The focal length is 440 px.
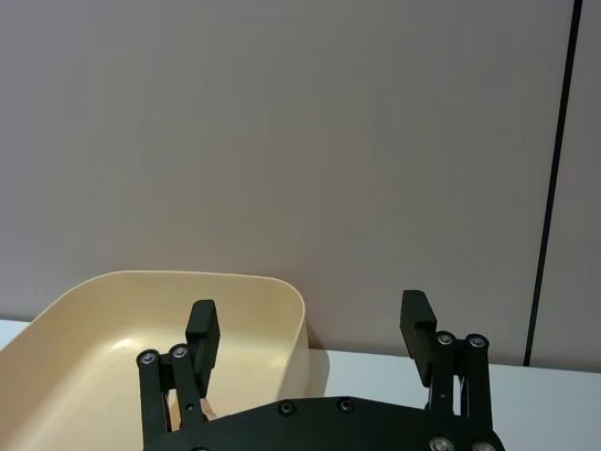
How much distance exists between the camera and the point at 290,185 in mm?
342

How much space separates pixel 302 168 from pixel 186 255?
0.149 metres

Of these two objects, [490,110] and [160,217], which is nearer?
[490,110]

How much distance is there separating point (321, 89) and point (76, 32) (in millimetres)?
189

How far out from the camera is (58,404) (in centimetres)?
39.7

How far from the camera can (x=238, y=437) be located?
109 millimetres

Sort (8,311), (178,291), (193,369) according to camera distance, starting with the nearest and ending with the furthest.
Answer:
(193,369)
(178,291)
(8,311)

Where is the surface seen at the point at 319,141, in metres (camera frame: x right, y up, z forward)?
(0.014, 0.062, 0.317)

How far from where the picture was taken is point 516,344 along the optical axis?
369 mm

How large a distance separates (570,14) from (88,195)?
0.393 m

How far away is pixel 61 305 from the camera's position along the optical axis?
40.9 cm

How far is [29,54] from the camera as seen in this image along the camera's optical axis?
1.098 ft

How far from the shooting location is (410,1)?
0.257m

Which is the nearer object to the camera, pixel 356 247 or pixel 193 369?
pixel 193 369

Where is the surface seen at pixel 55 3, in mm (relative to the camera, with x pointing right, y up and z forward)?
(-178, 161, 309)

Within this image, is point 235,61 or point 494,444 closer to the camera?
point 494,444

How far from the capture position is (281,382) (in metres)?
0.291

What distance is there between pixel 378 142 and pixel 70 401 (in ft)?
1.184

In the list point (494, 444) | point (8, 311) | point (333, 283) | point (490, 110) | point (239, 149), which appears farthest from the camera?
point (8, 311)

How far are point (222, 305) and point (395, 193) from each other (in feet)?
0.649

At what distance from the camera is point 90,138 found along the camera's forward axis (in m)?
0.362

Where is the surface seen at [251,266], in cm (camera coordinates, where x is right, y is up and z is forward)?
(-4.4, -3.7, 39.4)

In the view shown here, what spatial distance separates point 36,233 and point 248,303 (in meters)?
0.231
